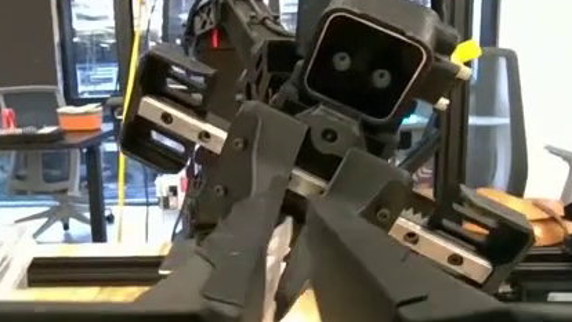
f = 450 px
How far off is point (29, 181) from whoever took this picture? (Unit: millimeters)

Approximately 3056 mm.

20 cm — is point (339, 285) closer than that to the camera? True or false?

true

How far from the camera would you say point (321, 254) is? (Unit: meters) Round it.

Roughly 0.10 m from the viewpoint.

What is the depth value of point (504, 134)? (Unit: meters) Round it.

Somewhere near 1.91 m.

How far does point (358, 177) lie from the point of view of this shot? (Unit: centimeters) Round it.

19 cm.

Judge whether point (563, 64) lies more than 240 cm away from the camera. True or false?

true

